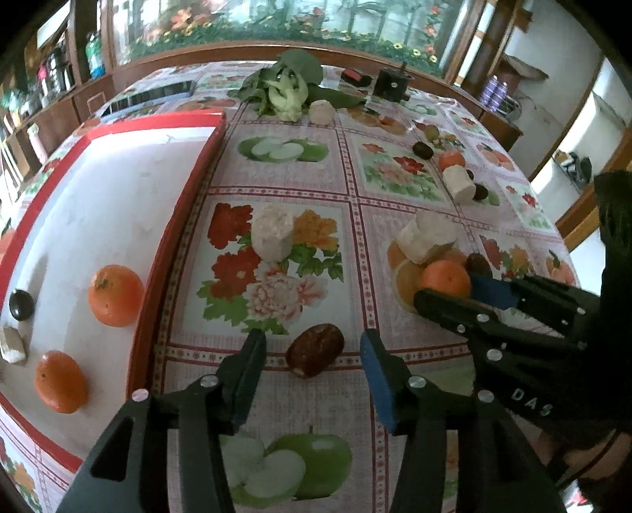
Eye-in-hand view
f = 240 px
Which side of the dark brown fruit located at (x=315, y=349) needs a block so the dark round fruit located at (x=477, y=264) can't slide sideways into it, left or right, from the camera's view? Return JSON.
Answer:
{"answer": "right"}
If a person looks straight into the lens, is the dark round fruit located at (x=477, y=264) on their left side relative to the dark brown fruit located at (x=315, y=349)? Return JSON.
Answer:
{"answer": "yes"}
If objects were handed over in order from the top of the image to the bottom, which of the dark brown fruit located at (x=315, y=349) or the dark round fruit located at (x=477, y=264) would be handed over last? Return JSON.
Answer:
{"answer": "the dark brown fruit"}
